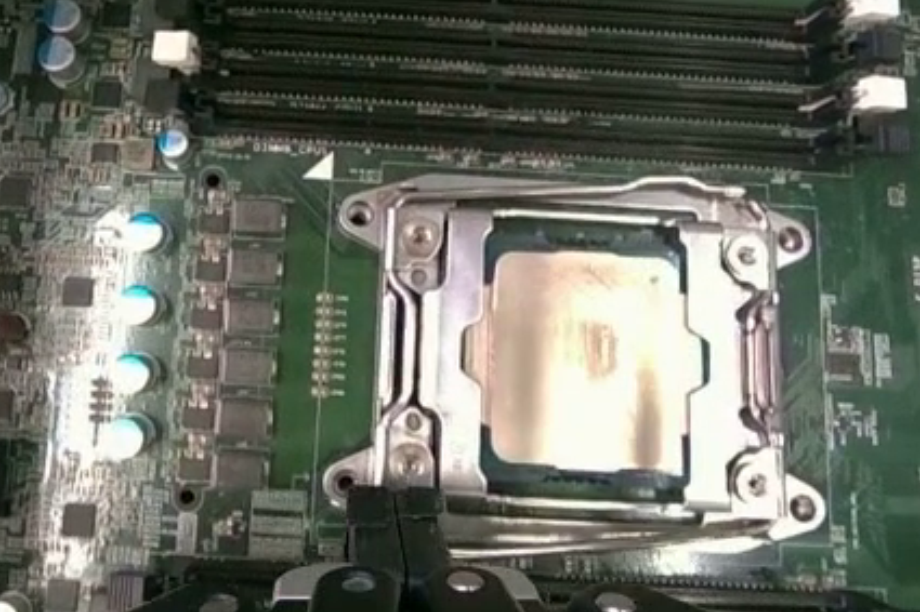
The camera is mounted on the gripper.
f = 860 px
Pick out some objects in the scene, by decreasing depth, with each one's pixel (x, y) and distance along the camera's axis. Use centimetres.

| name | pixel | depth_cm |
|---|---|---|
| black RAM slot | [674, 55] | 19.3 |
| cylindrical capacitor | [59, 59] | 18.2 |
| cylindrical capacitor | [174, 145] | 17.9 |
| cylindrical capacitor | [143, 232] | 17.6 |
| cylindrical capacitor | [139, 306] | 17.3 |
| cylindrical capacitor | [133, 373] | 17.0 |
| cylindrical capacitor | [126, 435] | 16.8 |

